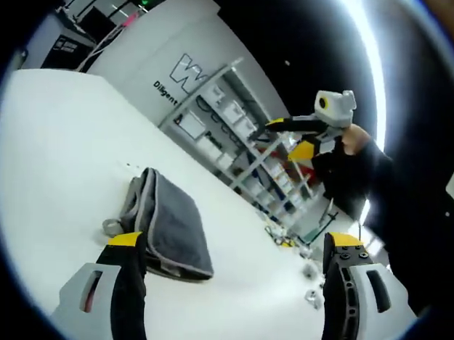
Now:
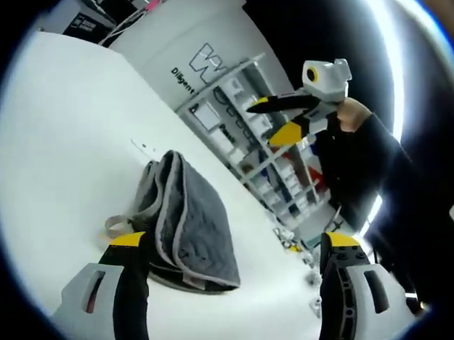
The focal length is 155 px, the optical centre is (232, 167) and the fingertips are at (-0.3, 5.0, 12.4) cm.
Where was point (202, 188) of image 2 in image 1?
[173, 195]
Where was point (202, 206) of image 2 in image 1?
[172, 209]
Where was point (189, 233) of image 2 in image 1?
[161, 228]
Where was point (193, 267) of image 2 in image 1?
[168, 256]
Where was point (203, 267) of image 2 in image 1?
[177, 257]
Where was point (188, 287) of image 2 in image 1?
[166, 273]
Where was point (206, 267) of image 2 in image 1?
[180, 256]
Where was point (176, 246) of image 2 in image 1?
[150, 239]
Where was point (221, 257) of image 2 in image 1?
[191, 249]
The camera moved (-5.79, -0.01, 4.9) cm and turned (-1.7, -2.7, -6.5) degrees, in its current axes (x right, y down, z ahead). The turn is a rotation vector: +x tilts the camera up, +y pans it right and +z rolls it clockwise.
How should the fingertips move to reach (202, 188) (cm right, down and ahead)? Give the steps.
Match in image 1: (173, 195)
Lens distortion: too large to triangulate
Depth: about 24.6 cm
Right of the camera: about -5.0 cm
Down from the camera: about 3.5 cm
Offset = (right, down, depth) - fingertips = (-5.0, 3.5, 24.6) - (-0.3, 5.0, 12.4) = (-4.7, -1.5, 12.2) cm
Between the fingers? no
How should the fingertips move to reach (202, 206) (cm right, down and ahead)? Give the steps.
Match in image 1: (172, 209)
Lens distortion: too large to triangulate
Depth: about 20.6 cm
Right of the camera: about -4.2 cm
Down from the camera: about 5.4 cm
Offset = (right, down, depth) - fingertips = (-4.2, 5.4, 20.6) - (-0.3, 5.0, 12.4) = (-3.9, 0.4, 8.2) cm
Between the fingers? no
